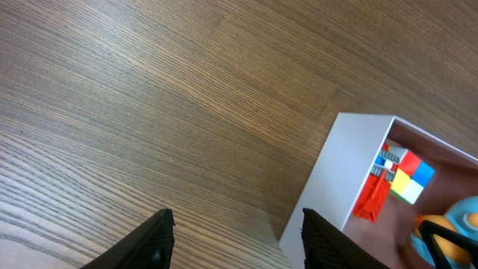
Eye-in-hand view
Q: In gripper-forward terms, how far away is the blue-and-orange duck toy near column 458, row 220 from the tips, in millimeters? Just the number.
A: 131
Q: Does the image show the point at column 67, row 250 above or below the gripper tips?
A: Below
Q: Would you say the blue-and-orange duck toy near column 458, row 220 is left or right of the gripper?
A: right
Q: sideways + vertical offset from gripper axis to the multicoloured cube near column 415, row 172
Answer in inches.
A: right 8 / down 4
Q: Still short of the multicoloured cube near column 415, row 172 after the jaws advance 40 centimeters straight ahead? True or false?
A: False
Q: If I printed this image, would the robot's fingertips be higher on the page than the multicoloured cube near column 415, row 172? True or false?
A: False
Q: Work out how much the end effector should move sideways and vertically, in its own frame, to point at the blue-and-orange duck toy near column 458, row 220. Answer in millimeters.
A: right 248 / down 133
